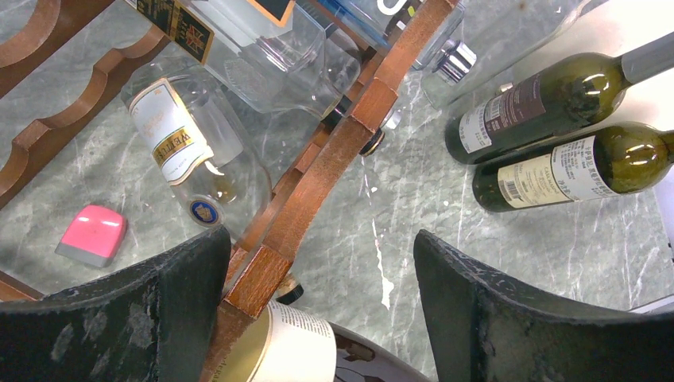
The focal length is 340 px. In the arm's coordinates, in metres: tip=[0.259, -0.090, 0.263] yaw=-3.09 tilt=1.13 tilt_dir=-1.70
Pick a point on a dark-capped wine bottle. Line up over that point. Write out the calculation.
Dark-capped wine bottle: pixel (293, 348)
Where the gripper would land: (250, 252)
Offset right in the picture ≈ 0.005 m
Offset up in the picture ≈ -0.060 m
Picture right, in the arm's axes = (cos(yaw), sin(yaw)) = (cos(-3.09), sin(-3.09)) = (-0.999, -0.052)
Picture up, in the arm's axes = (-sin(yaw), cos(yaw)) = (0.052, -0.999)
Move = offset right × picture right + offset up × picture up = 0.005 × (-0.999, -0.052) + (-0.060) × (0.052, -0.999) = (-0.008, 0.060) m
Target = tip + move = (0.259, -0.090) + (-0.008, 0.060) = (0.251, -0.030) m
Distance to move = √((-0.008)² + 0.060²) = 0.061 m
Lined up to begin with (within 0.02 m)? 0.061 ≥ 0.02, so no
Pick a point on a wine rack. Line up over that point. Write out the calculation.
Wine rack: pixel (261, 264)
Where the gripper would land: (250, 252)
Offset right in the picture ≈ -0.024 m (as if seen from straight overhead; perspective puts the point's pixel right of the landing spot)
Offset up in the picture ≈ -0.014 m
Picture right, in the arm's axes = (cos(yaw), sin(yaw)) = (cos(-3.09), sin(-3.09)) = (-0.999, -0.052)
Picture up, in the arm's axes = (-sin(yaw), cos(yaw)) = (0.052, -0.999)
Move = offset right × picture right + offset up × picture up = -0.024 × (-0.999, -0.052) + (-0.014) × (0.052, -0.999) = (0.023, 0.015) m
Target = tip + move = (0.259, -0.090) + (0.023, 0.015) = (0.282, -0.075) m
Distance to move = √(0.023² + 0.015²) = 0.027 m
Lined up to begin with (within 0.02 m)? 0.027 ≥ 0.02, so no
